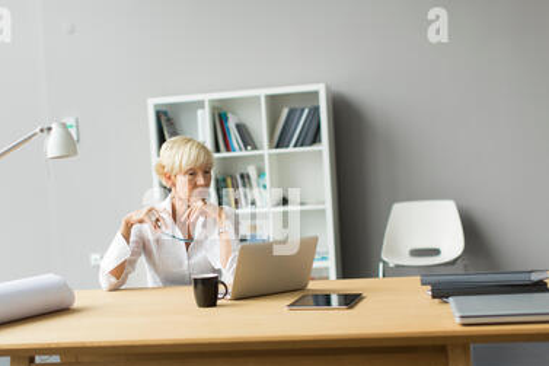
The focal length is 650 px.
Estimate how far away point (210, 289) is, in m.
1.687
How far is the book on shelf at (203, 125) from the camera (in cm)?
449.2
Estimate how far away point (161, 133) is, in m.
4.570
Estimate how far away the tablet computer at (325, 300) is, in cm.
163.6
